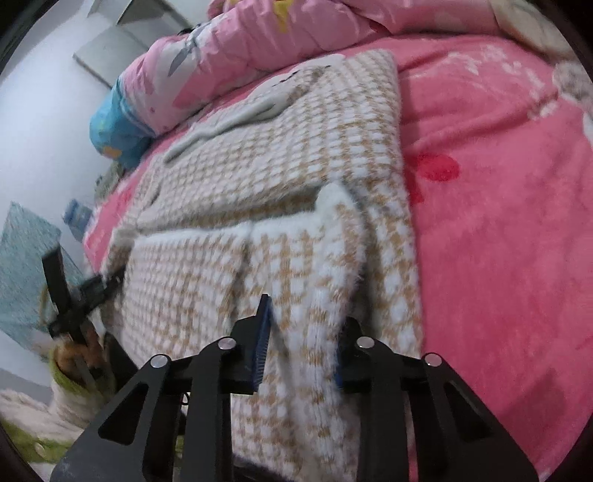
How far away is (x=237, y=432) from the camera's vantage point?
4.08 inches

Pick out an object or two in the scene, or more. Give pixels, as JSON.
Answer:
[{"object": "green sleeve", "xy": [62, 380]}]

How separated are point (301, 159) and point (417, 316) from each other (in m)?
0.114

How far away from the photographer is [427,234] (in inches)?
4.41

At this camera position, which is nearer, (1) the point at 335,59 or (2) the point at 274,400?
(2) the point at 274,400

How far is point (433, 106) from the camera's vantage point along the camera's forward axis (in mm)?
143

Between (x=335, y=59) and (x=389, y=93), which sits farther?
(x=335, y=59)

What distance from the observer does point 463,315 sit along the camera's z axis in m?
0.084

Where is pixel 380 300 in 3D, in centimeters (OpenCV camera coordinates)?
(4.1, 2.6, 10.2)

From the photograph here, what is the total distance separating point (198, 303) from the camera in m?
0.156

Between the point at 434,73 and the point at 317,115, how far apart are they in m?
0.148

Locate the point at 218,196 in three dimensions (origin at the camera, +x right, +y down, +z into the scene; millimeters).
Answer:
(-58, -38, 168)

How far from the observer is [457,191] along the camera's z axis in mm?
112

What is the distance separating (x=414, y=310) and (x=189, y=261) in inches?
6.50

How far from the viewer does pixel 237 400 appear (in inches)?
4.47

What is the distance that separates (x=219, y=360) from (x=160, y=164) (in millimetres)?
358

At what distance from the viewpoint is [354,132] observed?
13.1 cm

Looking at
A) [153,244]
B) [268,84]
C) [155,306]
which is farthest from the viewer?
[268,84]
